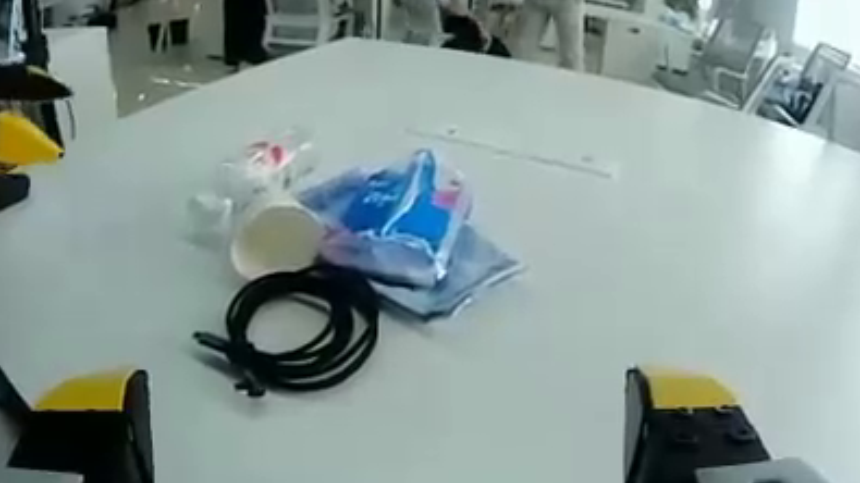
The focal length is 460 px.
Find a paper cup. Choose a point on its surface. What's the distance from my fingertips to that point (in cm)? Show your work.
Where the fingertips would meet: at (424, 365), depth ~ 12.8 cm
Paper cup: at (279, 231), depth ~ 35.6 cm
Forward = object depth - fingertip depth = 35.6 - 12.8 = 22.8 cm
Right of the fingertips ~ -9.6 cm
Down from the fingertips ~ -1.3 cm
Straight-line distance = sqrt(forward**2 + right**2 + down**2) = sqrt(22.8**2 + (-9.6)**2 + (-1.3)**2) = 24.8 cm
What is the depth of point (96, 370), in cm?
25.3
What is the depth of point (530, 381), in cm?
27.0
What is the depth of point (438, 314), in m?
0.31
